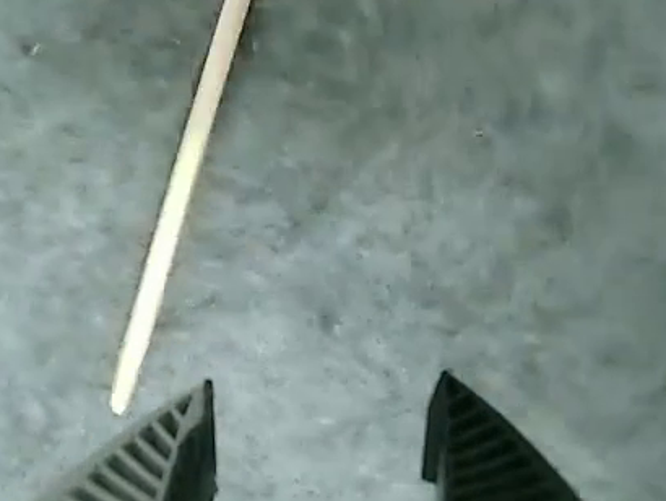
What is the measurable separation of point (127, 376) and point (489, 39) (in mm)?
130

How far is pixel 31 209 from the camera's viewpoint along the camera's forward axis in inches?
7.85

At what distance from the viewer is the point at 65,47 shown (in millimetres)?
191

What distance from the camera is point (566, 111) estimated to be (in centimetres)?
17.8

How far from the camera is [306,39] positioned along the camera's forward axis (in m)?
0.183

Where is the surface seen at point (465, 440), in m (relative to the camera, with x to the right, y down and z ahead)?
(0.020, 0.028, 0.109)

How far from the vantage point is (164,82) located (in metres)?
0.188

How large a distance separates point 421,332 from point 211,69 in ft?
0.282

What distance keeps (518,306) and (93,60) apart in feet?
0.413

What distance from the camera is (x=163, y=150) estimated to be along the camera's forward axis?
0.627ft

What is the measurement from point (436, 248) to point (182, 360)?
0.246 ft

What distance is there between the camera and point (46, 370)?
0.208m

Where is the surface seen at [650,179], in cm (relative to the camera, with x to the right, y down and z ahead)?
(7.4, -1.6, 17.8)

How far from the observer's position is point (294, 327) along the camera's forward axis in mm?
193
